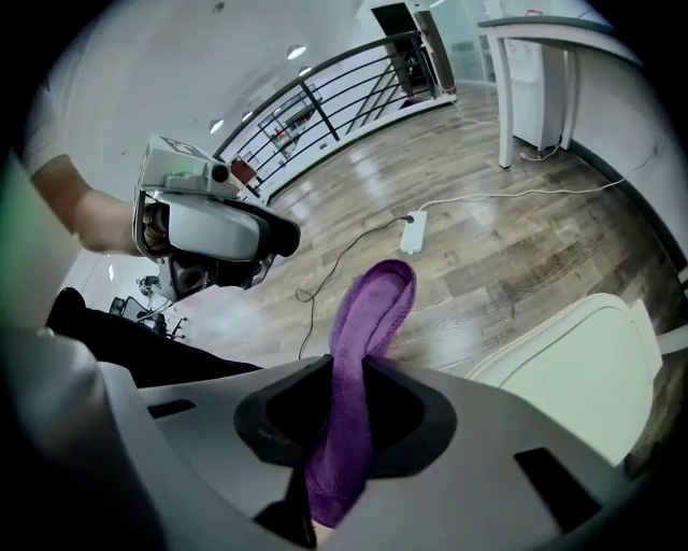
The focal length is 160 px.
Query: Measure how far the cloth at (370, 307) and the surface at (393, 146) are from each other. Report lengths in millimetres.
Result: 1664
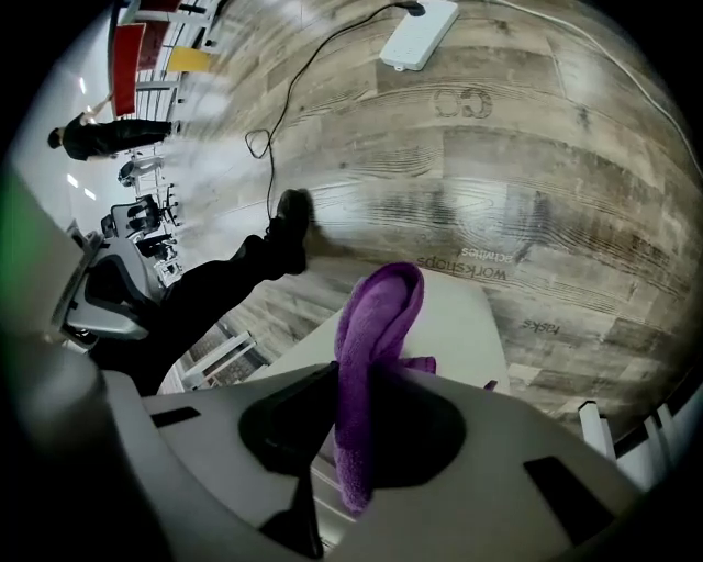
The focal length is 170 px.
Query: Measure how far the cloth at (374, 318) and the surface at (286, 164) are from each other. Report lengths in millimetres.
Result: 554
